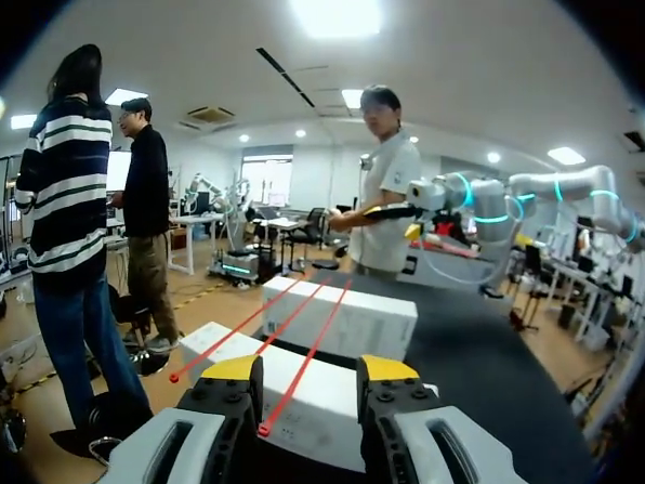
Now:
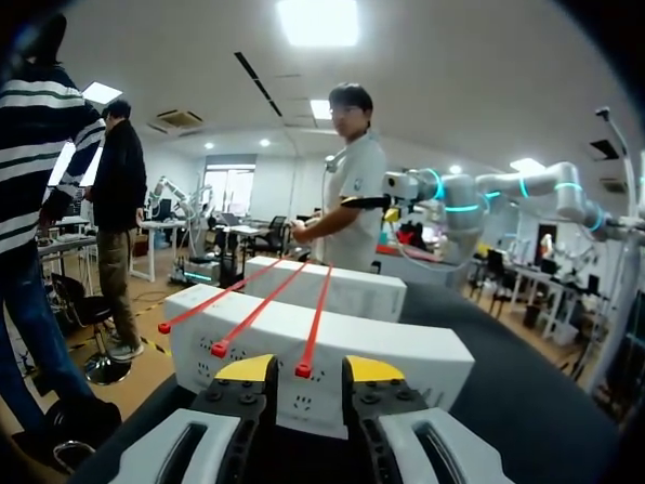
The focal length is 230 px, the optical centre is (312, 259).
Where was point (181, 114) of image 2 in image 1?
[212, 110]
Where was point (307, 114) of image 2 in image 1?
[340, 104]
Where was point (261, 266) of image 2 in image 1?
[276, 291]
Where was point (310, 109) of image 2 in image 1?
[342, 99]
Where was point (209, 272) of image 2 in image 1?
[247, 265]
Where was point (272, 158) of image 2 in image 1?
[308, 148]
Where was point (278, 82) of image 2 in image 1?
[306, 74]
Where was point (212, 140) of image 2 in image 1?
[247, 132]
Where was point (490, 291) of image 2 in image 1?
[528, 287]
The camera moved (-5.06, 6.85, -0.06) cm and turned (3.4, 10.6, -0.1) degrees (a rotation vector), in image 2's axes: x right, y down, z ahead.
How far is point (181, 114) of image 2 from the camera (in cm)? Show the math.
In image 1: (212, 110)
Lens distortion: too large to triangulate
Estimated depth ≈ 274.3 cm
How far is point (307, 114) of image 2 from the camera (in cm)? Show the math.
In image 1: (340, 104)
Lens distortion: too large to triangulate
Estimated depth ≈ 304.1 cm
